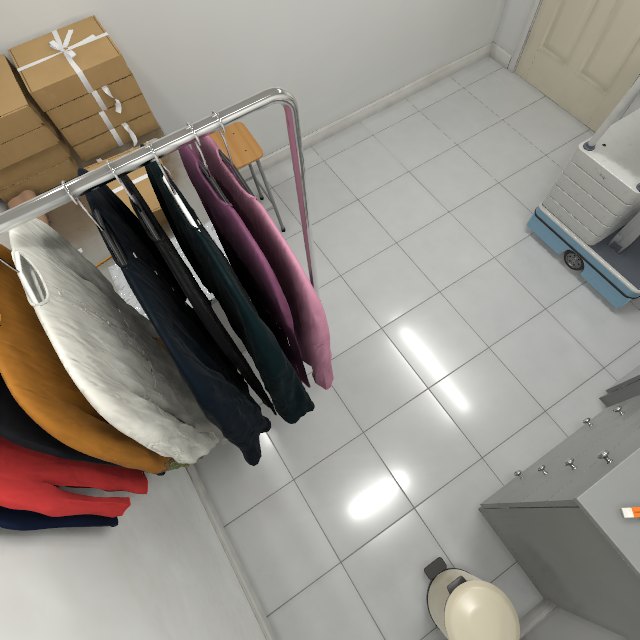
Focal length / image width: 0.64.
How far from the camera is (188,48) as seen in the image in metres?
1.953

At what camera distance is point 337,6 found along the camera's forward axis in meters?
2.199

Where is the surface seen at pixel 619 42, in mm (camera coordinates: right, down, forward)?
(1714, -1588, 2389)

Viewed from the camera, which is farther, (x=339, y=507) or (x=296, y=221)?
(x=296, y=221)

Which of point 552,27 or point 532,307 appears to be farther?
point 552,27

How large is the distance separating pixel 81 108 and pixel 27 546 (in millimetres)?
1523

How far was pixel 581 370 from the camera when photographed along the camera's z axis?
212.7 centimetres

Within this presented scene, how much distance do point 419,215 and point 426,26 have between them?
1204mm

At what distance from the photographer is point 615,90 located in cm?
253.6

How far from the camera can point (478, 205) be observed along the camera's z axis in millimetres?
2590

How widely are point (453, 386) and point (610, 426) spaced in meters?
0.697

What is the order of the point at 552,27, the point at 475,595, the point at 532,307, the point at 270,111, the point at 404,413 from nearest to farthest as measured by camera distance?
the point at 475,595 → the point at 404,413 → the point at 532,307 → the point at 270,111 → the point at 552,27

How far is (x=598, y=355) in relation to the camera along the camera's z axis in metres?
2.155

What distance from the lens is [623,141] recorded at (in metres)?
1.938

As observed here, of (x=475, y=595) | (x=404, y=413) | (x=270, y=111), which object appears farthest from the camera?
(x=270, y=111)

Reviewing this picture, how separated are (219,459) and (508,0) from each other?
3.429m

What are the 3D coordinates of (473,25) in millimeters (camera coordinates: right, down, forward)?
(1047, -2008, 2846)

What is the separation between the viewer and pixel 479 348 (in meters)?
2.205

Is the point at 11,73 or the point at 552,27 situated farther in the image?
the point at 552,27

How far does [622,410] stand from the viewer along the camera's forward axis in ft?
5.534

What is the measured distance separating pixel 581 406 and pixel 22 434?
225.2 cm

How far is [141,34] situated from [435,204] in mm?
1772

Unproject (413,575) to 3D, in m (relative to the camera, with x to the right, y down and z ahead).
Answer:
(0.402, 1.100, 1.797)
